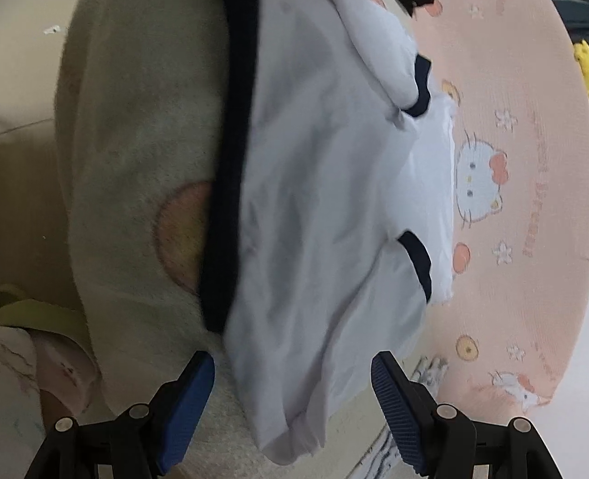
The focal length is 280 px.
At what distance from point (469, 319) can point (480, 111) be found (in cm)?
52.2

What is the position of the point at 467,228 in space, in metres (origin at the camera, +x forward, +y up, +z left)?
(0.590, 0.039, -0.419)

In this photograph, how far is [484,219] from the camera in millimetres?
562

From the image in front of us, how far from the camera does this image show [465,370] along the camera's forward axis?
0.612 metres

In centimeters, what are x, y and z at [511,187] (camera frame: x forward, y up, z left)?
(50.2, 14.1, -50.1)

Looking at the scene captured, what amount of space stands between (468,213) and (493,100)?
0.957ft

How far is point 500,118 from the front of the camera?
475mm

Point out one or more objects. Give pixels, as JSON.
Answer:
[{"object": "white shirt", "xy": [327, 219]}]

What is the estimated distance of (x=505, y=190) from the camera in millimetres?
515

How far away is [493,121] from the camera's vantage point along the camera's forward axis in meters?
0.488

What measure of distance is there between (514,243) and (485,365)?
13.44 inches

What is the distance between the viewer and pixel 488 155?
0.520 metres

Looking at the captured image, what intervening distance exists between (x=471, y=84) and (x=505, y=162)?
19.8cm

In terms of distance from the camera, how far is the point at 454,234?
607 millimetres

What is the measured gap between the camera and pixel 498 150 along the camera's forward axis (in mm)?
500
